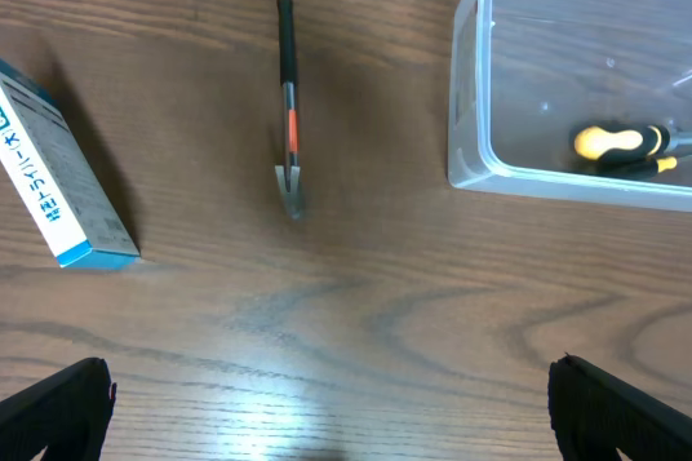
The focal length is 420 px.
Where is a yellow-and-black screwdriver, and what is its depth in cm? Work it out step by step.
Pixel: (620, 146)
Endpoints: (636, 127), (637, 160)
Size in the image = sqrt((637 - 636)**2 + (160 - 127)**2) = 33 px
Actual size ~ 2.8 cm
Distance = focal length * actual size / size in the image = 420 * 2.8 / 33 = 35.6 cm
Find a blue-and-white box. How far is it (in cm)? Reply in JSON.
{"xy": [12, 106], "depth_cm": 24.9}
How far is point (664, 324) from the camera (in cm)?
35.2
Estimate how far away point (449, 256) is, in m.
0.342
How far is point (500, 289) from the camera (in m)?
0.342
